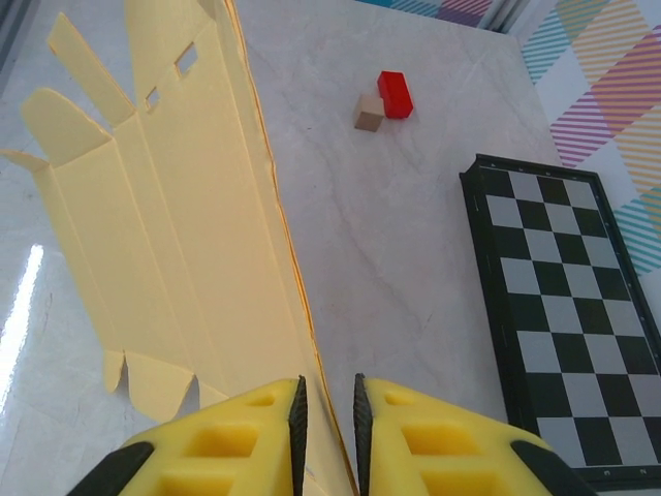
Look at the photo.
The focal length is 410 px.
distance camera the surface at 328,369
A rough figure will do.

Close to 38 cm.

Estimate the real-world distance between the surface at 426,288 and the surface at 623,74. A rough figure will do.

About 38 cm.

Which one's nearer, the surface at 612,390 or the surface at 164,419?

That would be the surface at 164,419.

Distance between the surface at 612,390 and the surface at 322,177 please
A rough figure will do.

The distance is about 37 cm.

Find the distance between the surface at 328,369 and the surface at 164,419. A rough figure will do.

Roughly 15 cm in a straight line.

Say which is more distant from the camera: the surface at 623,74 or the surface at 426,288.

My answer is the surface at 623,74.

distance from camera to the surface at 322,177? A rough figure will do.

It's roughly 47 cm from the lens.

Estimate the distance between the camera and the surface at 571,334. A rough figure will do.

Looks like 41 cm.

